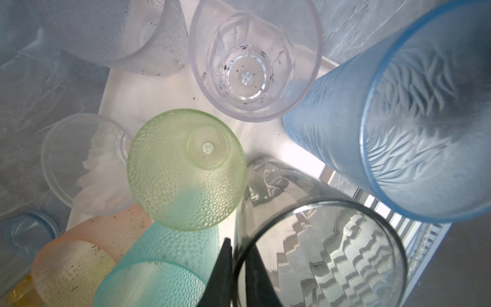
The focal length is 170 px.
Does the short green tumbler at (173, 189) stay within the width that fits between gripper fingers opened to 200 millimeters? yes
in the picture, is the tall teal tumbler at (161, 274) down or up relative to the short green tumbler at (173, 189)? down
